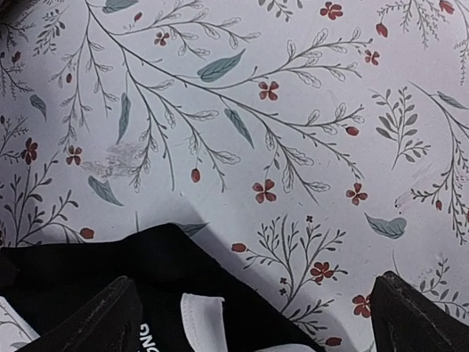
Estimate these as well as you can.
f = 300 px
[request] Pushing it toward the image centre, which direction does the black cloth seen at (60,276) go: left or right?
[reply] Right
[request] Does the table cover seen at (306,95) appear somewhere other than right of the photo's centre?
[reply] No
